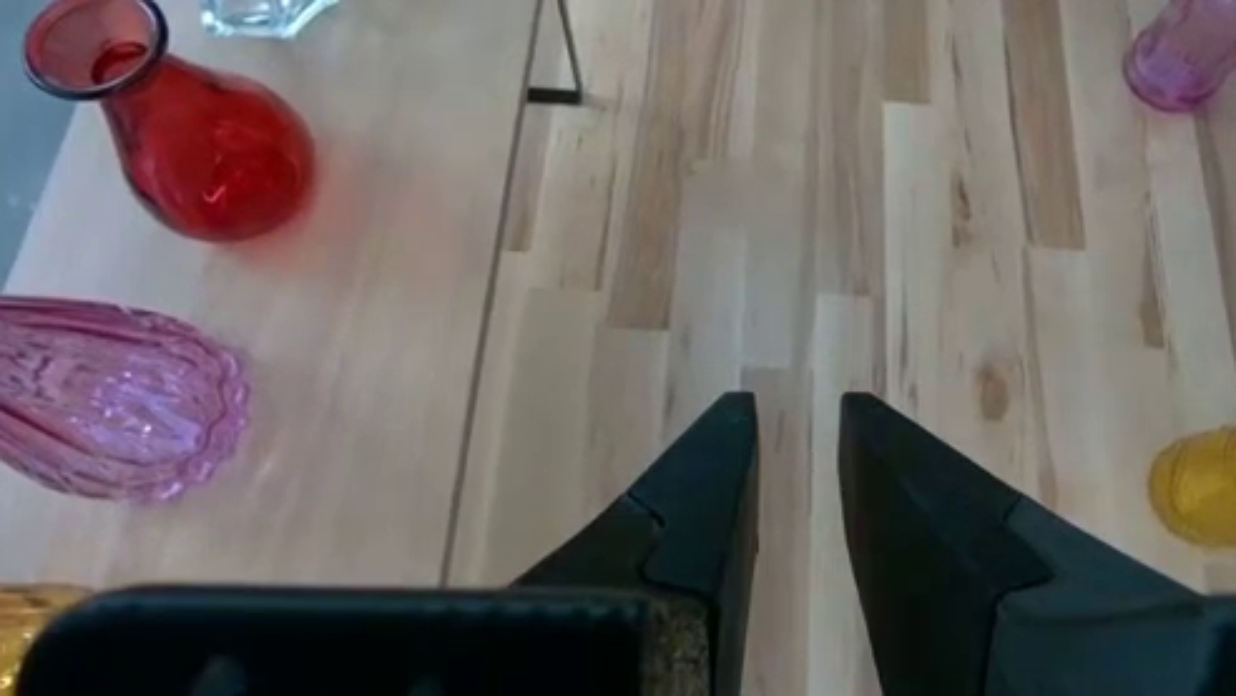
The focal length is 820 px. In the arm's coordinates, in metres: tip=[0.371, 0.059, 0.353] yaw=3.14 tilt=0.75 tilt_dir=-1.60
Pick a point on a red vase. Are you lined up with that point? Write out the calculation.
Red vase: pixel (212, 139)
Going straight down, the gripper lands at: (742, 586)
Offset right in the picture ≈ -0.204 m
Offset up in the picture ≈ 0.148 m
Picture right, in the arm's axes = (cos(yaw), sin(yaw)) = (cos(3.14), sin(3.14)) = (-1.000, 0.002)
Picture up, in the arm's axes = (-sin(yaw), cos(yaw)) = (-0.002, -1.000)
Move = offset right × picture right + offset up × picture up = -0.204 × (-1.000, 0.002) + 0.148 × (-0.002, -1.000) = (0.204, -0.148) m
Goal = tip + move = (0.371, 0.059) + (0.204, -0.148) = (0.575, -0.089) m
Distance to move = √(0.204² + (-0.148)²) = 0.252 m
Lined up (within 0.02 m)? 0.252 ≥ 0.02, so no
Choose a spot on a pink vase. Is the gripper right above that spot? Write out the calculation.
Pink vase: pixel (84, 385)
Going straight down, the gripper lands at: (742, 586)
Offset right in the picture ≈ -0.217 m
Offset up in the picture ≈ 0.050 m
Picture right, in the arm's axes = (cos(yaw), sin(yaw)) = (cos(3.14), sin(3.14)) = (-1.000, 0.002)
Picture up, in the arm's axes = (-sin(yaw), cos(yaw)) = (-0.002, -1.000)
Move = offset right × picture right + offset up × picture up = -0.217 × (-1.000, 0.002) + 0.050 × (-0.002, -1.000) = (0.217, -0.050) m
Goal = tip + move = (0.371, 0.059) + (0.217, -0.050) = (0.588, 0.009) m
Distance to move = √(0.217² + (-0.050)²) = 0.223 m
Lined up (within 0.02 m)? 0.223 ≥ 0.02, so no
